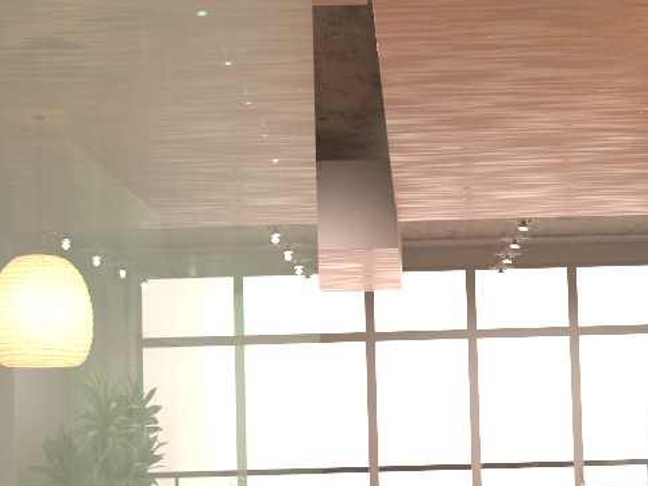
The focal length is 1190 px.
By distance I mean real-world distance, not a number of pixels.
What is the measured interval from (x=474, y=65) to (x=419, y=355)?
758 cm

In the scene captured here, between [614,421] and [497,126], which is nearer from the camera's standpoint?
[497,126]

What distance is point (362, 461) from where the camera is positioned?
11.7 m

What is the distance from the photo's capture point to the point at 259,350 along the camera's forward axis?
2.81ft

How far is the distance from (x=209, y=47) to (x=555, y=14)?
3.41m

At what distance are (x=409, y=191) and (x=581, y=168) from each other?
1003mm

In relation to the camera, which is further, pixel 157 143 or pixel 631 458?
pixel 631 458

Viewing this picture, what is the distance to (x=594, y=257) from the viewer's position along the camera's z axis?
11.8 metres

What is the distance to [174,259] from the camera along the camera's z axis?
57cm

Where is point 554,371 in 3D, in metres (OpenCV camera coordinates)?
(2.29, 1.28, 11.69)

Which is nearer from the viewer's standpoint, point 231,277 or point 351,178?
point 231,277

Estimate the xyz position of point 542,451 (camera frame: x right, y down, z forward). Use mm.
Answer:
(2159, 2063, 11574)

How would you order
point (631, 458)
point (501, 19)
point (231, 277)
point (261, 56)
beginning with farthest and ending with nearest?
point (631, 458) → point (501, 19) → point (261, 56) → point (231, 277)

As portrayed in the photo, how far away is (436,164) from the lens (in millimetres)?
6042

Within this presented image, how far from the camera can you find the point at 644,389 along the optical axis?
11.6 meters

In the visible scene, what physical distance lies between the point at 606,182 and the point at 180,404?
619cm

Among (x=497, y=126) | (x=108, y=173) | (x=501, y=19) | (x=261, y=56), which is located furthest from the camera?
(x=497, y=126)

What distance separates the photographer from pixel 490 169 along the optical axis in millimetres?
6171

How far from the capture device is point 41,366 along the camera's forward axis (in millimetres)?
364

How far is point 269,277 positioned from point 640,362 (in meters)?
11.2

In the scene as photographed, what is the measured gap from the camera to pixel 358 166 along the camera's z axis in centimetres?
767

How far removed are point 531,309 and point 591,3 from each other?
8172 mm

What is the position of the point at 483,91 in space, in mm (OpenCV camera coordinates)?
(640, -601, 4799)
